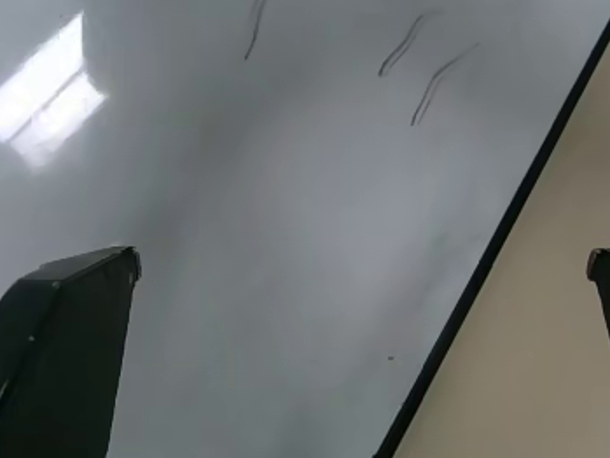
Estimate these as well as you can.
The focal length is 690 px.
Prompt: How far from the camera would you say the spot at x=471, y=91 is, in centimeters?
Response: Maybe 22.3 centimetres.

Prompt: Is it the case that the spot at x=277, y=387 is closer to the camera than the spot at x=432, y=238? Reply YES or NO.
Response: YES.

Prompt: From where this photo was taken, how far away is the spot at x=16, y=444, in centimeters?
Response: Maybe 6.4 centimetres.

